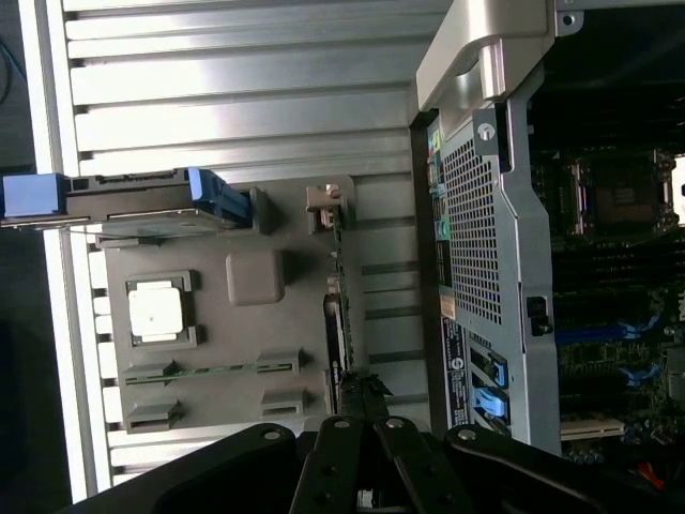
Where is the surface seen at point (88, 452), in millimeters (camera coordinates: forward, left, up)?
(374, 228, -171)

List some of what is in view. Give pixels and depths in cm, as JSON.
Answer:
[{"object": "case wall", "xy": [482, 214], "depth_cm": 25.4}, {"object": "gpu", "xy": [333, 321], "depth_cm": 29.3}]

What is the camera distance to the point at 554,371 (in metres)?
0.208

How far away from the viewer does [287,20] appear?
365 millimetres

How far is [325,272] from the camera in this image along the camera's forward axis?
1.209 feet

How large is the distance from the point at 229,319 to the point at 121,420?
0.134m

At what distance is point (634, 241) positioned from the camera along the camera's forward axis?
1.178 feet

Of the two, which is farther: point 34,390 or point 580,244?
point 34,390

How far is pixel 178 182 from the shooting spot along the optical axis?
0.214 metres

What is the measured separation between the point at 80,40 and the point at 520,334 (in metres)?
0.419

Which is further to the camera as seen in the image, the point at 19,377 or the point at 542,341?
the point at 19,377

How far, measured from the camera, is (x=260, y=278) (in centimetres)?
22.6

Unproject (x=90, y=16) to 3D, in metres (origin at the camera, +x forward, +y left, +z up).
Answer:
(0.362, 0.218, 0.213)

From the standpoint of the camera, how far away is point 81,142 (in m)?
0.363

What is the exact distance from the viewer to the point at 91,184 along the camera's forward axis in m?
0.211

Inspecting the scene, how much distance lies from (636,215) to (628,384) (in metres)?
0.145

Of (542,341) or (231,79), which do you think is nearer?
(542,341)

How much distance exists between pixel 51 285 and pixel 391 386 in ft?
1.026
